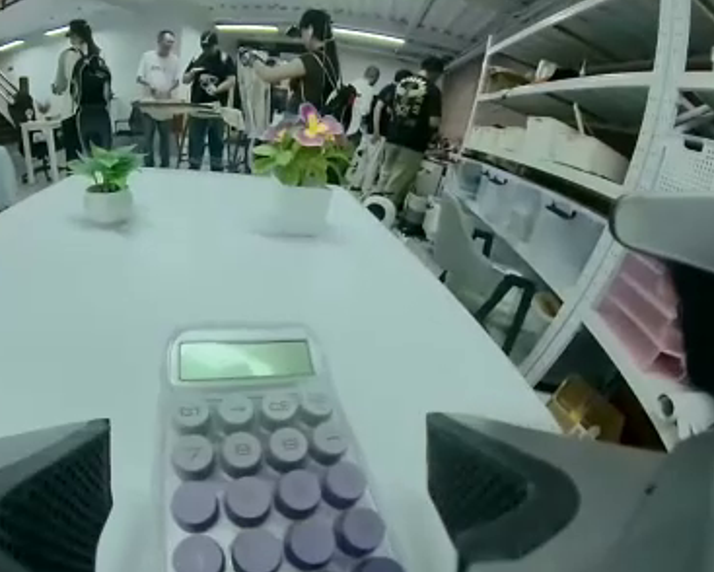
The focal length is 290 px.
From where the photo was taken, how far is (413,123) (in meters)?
2.644

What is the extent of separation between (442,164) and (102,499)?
3.986 m

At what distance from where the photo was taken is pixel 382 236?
1.512 ft

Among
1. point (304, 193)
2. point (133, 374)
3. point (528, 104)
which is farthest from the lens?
point (528, 104)

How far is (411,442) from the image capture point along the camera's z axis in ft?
0.562

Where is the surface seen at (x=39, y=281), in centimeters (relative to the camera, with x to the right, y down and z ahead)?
(-27.5, -0.1, 16.4)

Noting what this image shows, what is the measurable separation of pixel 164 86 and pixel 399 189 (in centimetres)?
303.1

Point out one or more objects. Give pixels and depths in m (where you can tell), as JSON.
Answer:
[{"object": "calculator", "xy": [249, 444]}, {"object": "table", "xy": [6, 357], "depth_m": 0.104}]

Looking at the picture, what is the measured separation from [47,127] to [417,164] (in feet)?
13.098

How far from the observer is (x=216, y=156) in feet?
10.634

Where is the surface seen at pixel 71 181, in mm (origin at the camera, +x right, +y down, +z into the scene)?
(-531, -203, 368)

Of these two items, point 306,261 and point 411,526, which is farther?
point 306,261

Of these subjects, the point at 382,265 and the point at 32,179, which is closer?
the point at 382,265

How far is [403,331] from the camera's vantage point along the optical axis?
0.264m

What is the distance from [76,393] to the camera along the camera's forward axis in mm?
115

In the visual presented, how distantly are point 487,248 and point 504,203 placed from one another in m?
0.322

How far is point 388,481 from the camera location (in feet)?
0.481

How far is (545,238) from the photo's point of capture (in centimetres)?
131.8
